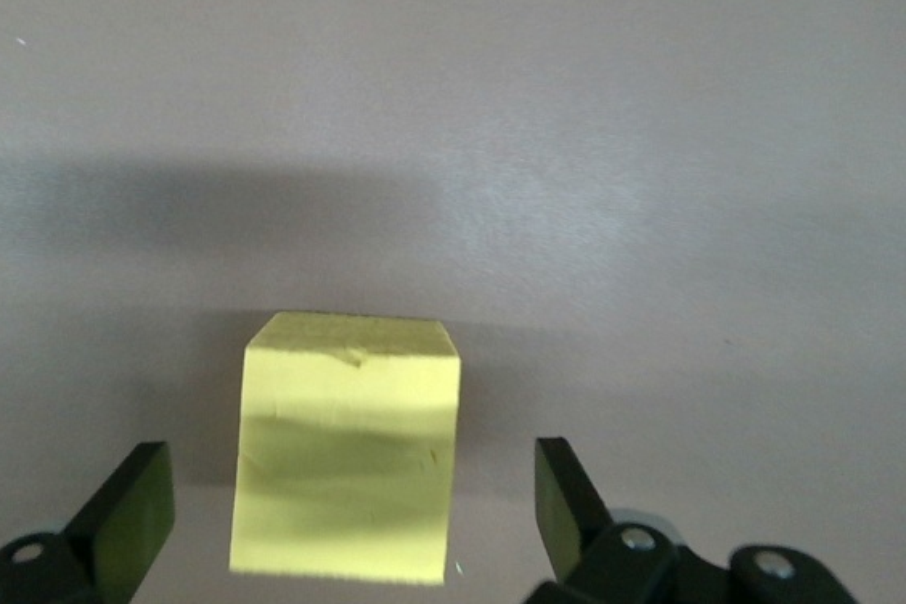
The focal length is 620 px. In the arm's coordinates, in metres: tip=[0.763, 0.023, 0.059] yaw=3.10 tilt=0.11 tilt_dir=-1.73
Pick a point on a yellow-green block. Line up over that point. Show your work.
Yellow-green block: at (350, 399)
Spot straight below the gripper: (354, 447)
Offset right in the picture ~ -0.001 m
Offset up in the picture ~ 0.015 m
Picture right, in the arm's axes = (cos(yaw), sin(yaw)) = (cos(3.10), sin(3.10)) = (-0.999, 0.042)
Picture up, in the arm's axes = (-sin(yaw), cos(yaw)) = (-0.042, -0.999)
Move = offset right * picture right + offset up * picture up = -0.001 * (-0.999, 0.042) + 0.015 * (-0.042, -0.999) = (0.000, -0.015) m
Target = tip + move = (0.763, 0.023) + (0.000, -0.015) = (0.763, 0.008) m
Distance to move = sqrt(0.000**2 + (-0.015)**2) = 0.015 m
Lined up already (within 0.02 m)? 0.015 < 0.02, so yes
